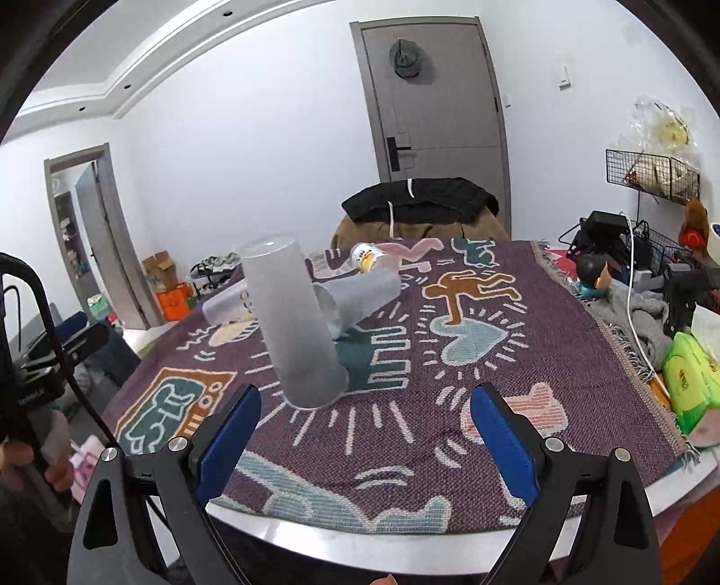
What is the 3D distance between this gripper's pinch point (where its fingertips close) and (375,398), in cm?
17.6

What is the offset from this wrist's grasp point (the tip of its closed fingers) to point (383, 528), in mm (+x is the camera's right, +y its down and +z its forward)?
(14, 136, 39)

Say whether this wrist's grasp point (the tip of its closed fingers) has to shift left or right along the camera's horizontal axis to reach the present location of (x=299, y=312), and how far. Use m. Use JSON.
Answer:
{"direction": "left", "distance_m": 0.062}

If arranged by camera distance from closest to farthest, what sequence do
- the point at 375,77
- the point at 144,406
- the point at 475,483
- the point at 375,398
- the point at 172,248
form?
the point at 475,483 < the point at 375,398 < the point at 144,406 < the point at 375,77 < the point at 172,248

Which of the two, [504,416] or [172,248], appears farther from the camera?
[172,248]

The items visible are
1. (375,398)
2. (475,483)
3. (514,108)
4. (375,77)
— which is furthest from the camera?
(375,77)

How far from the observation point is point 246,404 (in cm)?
9.5

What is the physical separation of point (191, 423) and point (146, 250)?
9.369 ft

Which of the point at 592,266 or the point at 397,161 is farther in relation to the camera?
the point at 397,161

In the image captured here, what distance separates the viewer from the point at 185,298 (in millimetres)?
2230

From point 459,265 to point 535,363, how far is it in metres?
0.33

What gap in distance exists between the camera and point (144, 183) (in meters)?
1.81

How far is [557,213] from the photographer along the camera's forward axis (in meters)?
1.02

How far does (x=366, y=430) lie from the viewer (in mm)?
262

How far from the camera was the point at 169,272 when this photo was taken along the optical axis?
7.252ft

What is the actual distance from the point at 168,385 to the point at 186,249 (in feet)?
7.55

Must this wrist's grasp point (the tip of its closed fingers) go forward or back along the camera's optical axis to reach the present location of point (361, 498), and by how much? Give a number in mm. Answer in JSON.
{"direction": "forward", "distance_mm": 67}

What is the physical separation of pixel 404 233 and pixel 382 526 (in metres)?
0.79

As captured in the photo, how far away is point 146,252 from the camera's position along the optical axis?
216.8cm

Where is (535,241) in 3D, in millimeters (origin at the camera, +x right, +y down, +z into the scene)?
(400, -158, 547)

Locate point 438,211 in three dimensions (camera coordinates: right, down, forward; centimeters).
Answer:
(22.1, -29.1, 77.2)

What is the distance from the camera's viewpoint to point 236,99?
1443 mm

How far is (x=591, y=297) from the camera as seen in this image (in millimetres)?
352

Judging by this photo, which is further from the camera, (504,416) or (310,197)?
(310,197)

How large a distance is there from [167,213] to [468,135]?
2.55 meters

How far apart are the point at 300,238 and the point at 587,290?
189.8 centimetres

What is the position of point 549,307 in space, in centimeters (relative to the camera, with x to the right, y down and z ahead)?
(29.9, -0.4, 37.7)
